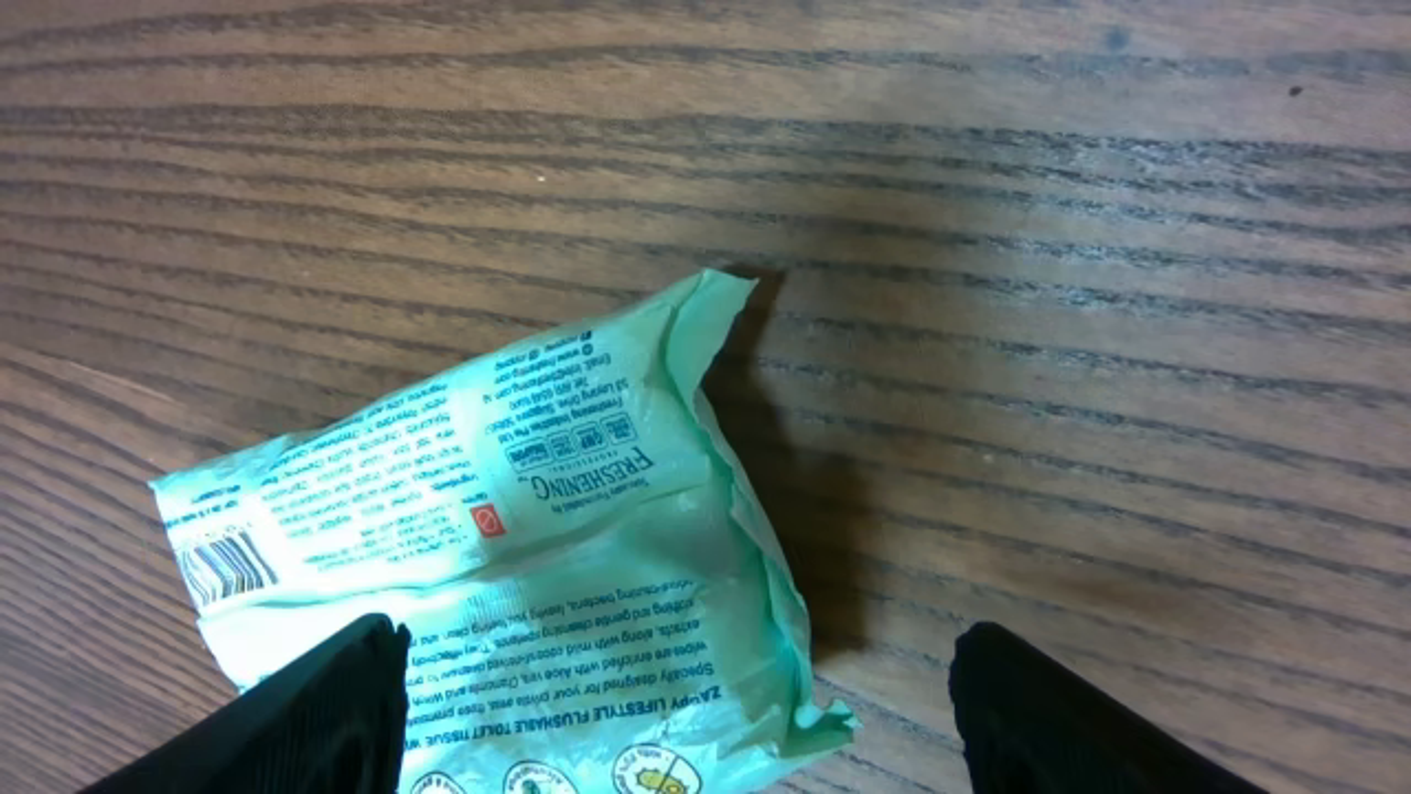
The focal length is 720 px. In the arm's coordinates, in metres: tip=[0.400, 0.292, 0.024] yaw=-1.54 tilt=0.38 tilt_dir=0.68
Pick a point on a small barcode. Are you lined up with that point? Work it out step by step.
Small barcode: pixel (228, 570)
Spot straight below the gripper: (706, 638)
Gap right in the picture ≈ -0.084 m
Gap up in the picture ≈ 0.002 m
Picture right, in the arm's axes = (cos(yaw), sin(yaw)) = (cos(-1.54), sin(-1.54)) = (0.031, -1.000)
Picture up, in the arm's axes = (-sin(yaw), cos(yaw)) = (1.000, 0.031)
Move = gap right × picture right + gap up × picture up = -0.084 × (0.031, -1.000) + 0.002 × (1.000, 0.031) = (-0.001, 0.084) m
Goal = tip + move = (0.400, 0.292) + (-0.001, 0.084) = (0.399, 0.376) m
Distance to move = √((-0.001)² + 0.084²) = 0.084 m
Lined up (within 0.02 m)? 0.084 ≥ 0.02, so no
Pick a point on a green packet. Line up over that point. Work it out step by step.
Green packet: pixel (521, 510)
Spot straight below the gripper: (706, 638)
Gap right in the picture ≈ -0.028 m
Gap up in the picture ≈ 0.016 m
Picture right, in the arm's axes = (cos(yaw), sin(yaw)) = (cos(-1.54), sin(-1.54)) = (0.031, -1.000)
Picture up, in the arm's axes = (-sin(yaw), cos(yaw)) = (1.000, 0.031)
Move = gap right × picture right + gap up × picture up = -0.028 × (0.031, -1.000) + 0.016 × (1.000, 0.031) = (0.015, 0.028) m
Goal = tip + move = (0.400, 0.292) + (0.015, 0.028) = (0.415, 0.320) m
Distance to move = √(0.015² + 0.028²) = 0.032 m
Lined up to begin with (within 0.02 m)? 0.032 ≥ 0.02, so no
